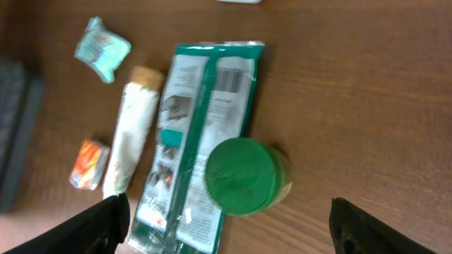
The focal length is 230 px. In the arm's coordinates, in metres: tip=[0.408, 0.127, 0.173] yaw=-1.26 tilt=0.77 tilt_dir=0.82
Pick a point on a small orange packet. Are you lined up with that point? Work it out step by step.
Small orange packet: at (85, 177)
Spot straight below the gripper: (279, 195)
Gap right in the image ≈ -0.321 m
Gap up in the image ≈ 0.013 m
Image right, in the arm's axes = (cos(yaw), sin(yaw)) = (cos(-1.26), sin(-1.26)) = (0.306, -0.952)
Image up, in the arm's axes = (-sin(yaw), cos(yaw)) = (0.952, 0.306)
Move = gap right × image right + gap up × image up = -0.321 × (0.306, -0.952) + 0.013 × (0.952, 0.306) = (-0.086, 0.310) m
New position = tip + move = (0.408, 0.127) + (-0.086, 0.310) = (0.322, 0.437) m
Length of the move = √((-0.086)² + 0.310²) = 0.322 m
Lined up (within 0.02 m)? 0.322 ≥ 0.02, so no
